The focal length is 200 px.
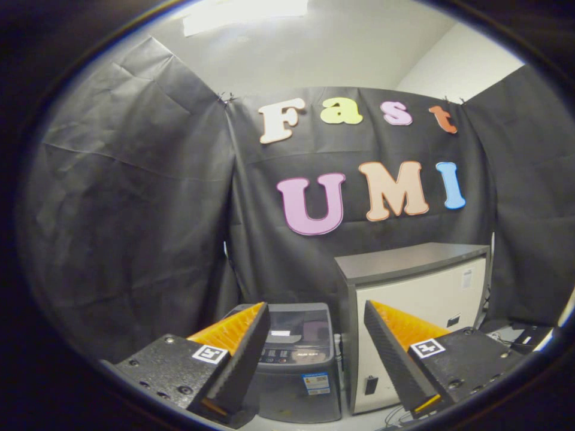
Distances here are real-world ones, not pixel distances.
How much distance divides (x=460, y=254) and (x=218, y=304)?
855mm

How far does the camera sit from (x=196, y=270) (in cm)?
63.1

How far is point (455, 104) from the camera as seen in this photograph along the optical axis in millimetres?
799

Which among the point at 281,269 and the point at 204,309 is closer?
the point at 204,309

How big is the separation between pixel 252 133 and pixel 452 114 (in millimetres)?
1331

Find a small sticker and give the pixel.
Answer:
(314,383)

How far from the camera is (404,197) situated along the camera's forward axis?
2.653 ft

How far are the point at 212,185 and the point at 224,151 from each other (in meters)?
0.238

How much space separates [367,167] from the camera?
85.0 cm

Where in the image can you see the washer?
[296, 359]

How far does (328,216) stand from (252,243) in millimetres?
379

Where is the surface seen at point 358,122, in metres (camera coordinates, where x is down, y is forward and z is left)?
(-0.580, 0.892, -0.355)

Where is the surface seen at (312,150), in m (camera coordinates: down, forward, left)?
(-0.366, 0.909, -0.115)

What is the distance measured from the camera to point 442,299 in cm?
30.0

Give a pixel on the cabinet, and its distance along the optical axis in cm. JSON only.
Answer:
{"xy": [419, 300], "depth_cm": 31.1}

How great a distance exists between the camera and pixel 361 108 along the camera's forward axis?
895 millimetres

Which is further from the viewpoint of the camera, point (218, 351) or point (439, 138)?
point (439, 138)

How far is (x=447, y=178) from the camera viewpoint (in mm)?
776

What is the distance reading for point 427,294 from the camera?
309 mm

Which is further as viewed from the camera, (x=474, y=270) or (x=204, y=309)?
(x=204, y=309)

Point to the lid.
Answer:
[298,327]
